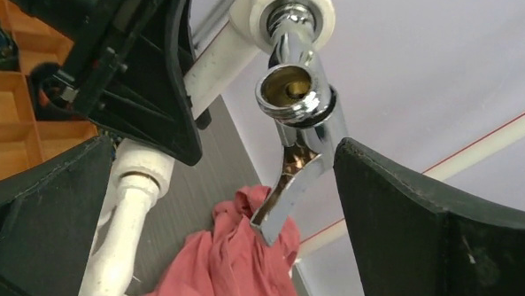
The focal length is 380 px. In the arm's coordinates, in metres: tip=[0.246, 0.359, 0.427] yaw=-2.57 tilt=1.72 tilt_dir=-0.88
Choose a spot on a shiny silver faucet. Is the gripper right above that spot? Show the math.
Shiny silver faucet: pixel (296, 94)
Where the gripper would land: (219, 145)
Offset right in the picture ≈ 0.006 m
Offset up in the picture ≈ 0.001 m
Picture right, in the arm's axes = (cos(yaw), sin(yaw)) = (cos(-2.57), sin(-2.57)) = (-0.841, -0.541)
Picture up, in the arm's axes = (-sin(yaw), cos(yaw)) = (0.541, -0.841)
Move = offset right × picture right + offset up × picture up = 0.006 × (-0.841, -0.541) + 0.001 × (0.541, -0.841) = (-0.005, -0.004) m
New position = tip + move = (0.246, 0.359) + (-0.005, -0.004) = (0.241, 0.355) m
Distance to move = √((-0.005)² + (-0.004)²) = 0.006 m
Lined up (within 0.02 m)? 0.006 < 0.02, so yes
